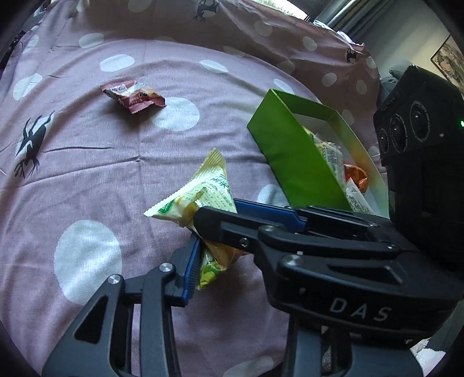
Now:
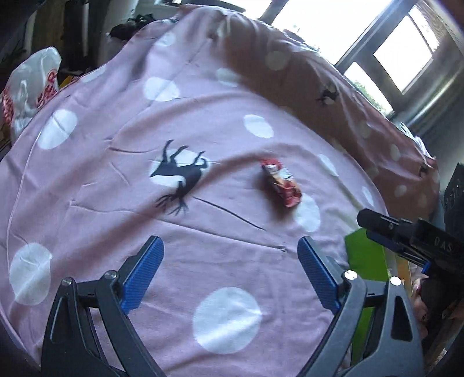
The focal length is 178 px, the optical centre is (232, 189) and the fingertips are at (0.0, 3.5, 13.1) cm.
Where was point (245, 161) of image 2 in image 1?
[93, 97]
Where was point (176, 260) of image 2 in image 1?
[34, 213]
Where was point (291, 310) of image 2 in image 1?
[165, 231]
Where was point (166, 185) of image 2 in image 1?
[20, 154]
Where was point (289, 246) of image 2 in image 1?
[147, 153]
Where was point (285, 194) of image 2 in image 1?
[129, 103]
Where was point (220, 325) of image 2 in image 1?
[77, 269]
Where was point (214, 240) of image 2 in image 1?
[59, 180]
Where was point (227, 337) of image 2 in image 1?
[85, 282]
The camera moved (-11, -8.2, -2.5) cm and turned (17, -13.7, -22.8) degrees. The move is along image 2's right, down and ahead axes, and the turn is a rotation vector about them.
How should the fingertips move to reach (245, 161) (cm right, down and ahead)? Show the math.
Match in image 1: (93, 97)
Lens distortion: too large to triangulate
Estimated depth ~ 25.8 cm
Right of the camera = (x - centre x) * depth / focal length = (245 - 232) * 25.8 / 178 = 1.9 cm
Down from the camera = (y - centre y) * depth / focal length = (161 - 189) * 25.8 / 178 = -4.1 cm
From the fingertips = (right, down, depth) - fingertips = (1.9, -4.1, 25.8) - (0.0, 3.5, 13.1) = (1.9, -7.6, 12.7) cm
Between the fingers? no
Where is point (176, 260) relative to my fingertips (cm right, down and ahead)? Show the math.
Match in image 1: (34, 213)
Lens distortion: too large to triangulate
Estimated depth ~ 15.0 cm
Right of the camera ~ -5.2 cm
Down from the camera ~ 6.6 cm
From the fingertips = (right, down, depth) - fingertips = (-5.2, 6.6, 15.0) - (0.0, 3.5, 13.1) = (-5.2, 3.1, 1.9) cm
Between the fingers? no
